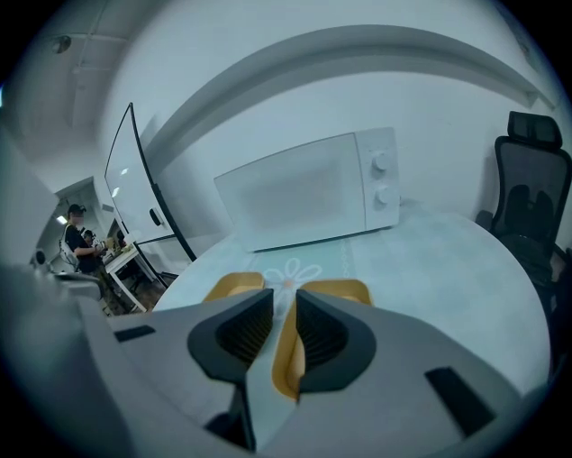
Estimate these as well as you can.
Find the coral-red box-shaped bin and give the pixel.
Coral-red box-shaped bin not found.

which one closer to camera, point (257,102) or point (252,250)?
point (252,250)

